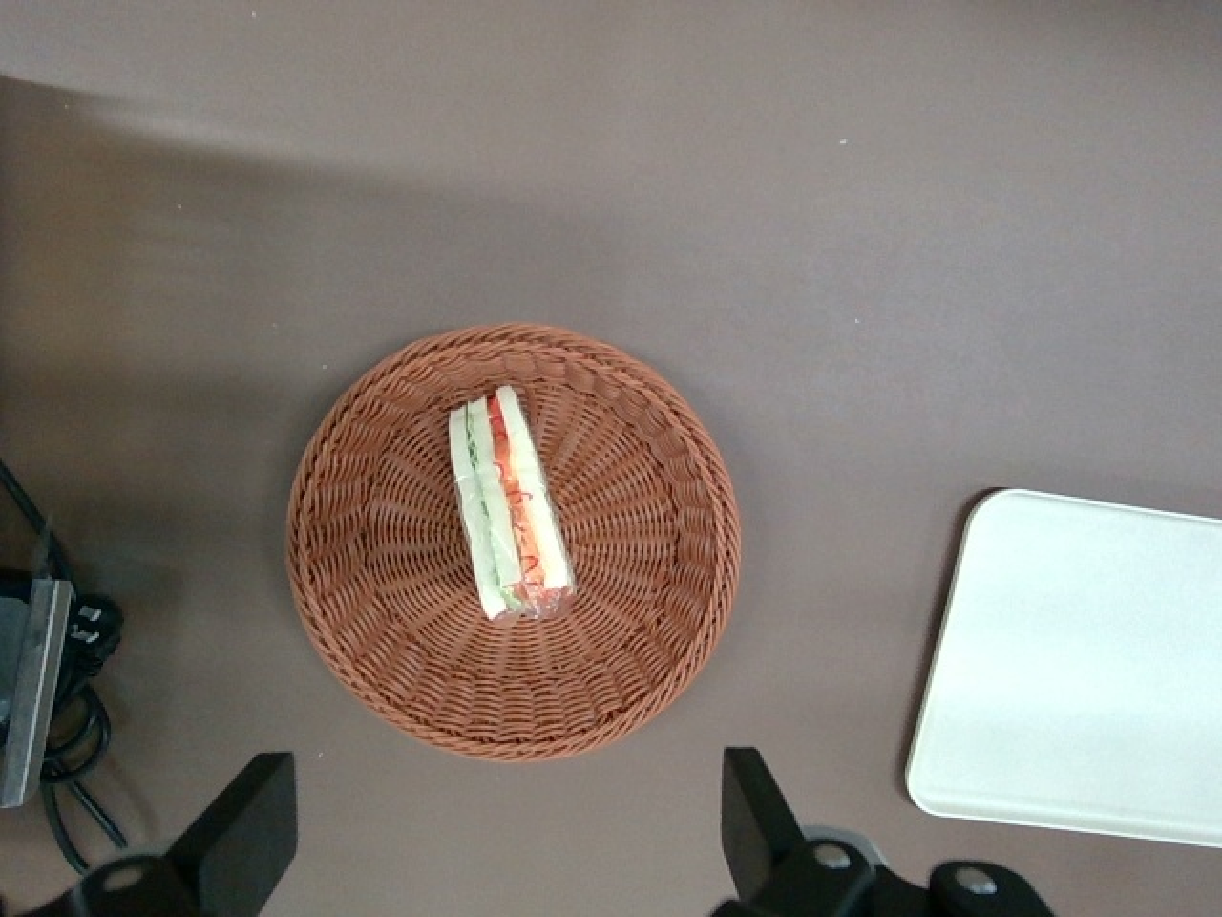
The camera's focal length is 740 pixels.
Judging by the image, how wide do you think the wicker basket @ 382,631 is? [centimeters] 28.9 centimeters
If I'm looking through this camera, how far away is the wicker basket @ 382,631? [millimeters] 515 millimeters
